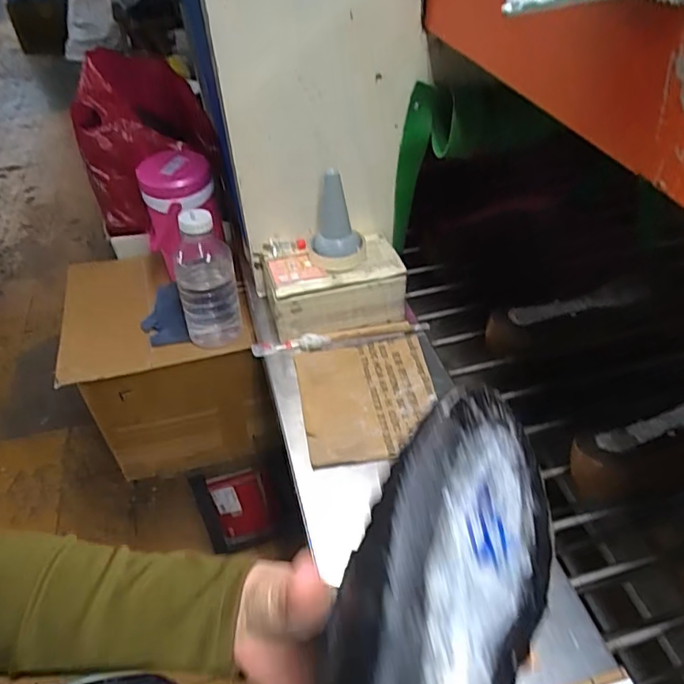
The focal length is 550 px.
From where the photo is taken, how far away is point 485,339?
860 mm

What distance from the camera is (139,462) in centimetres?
108.1

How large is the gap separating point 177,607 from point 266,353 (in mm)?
508

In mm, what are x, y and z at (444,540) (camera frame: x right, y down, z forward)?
(42, 81, 223)

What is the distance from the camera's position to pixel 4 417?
1828mm

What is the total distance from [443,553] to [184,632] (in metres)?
0.16

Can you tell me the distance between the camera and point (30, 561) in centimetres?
32.6

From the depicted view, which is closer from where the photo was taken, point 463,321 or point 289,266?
point 289,266

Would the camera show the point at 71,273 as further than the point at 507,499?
Yes

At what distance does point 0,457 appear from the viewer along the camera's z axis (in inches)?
68.94

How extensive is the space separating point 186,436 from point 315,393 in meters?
0.41

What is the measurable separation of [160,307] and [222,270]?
0.492ft

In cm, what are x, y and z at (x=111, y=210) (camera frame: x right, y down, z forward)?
(-46.4, -26.5, 110.1)

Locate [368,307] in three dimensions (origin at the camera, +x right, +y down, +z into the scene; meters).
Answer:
(0.038, -0.050, 0.804)

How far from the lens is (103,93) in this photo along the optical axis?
1035 mm

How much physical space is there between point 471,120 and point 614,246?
587 millimetres

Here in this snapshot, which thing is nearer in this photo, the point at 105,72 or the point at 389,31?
the point at 389,31

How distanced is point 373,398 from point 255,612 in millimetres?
462

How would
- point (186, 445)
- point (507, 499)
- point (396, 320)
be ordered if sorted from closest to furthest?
point (507, 499), point (396, 320), point (186, 445)

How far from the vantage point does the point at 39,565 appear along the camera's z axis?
326 millimetres

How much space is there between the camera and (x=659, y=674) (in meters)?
0.76

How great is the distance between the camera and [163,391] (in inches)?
37.26

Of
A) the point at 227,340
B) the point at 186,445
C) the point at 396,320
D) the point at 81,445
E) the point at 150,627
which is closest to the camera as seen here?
the point at 150,627
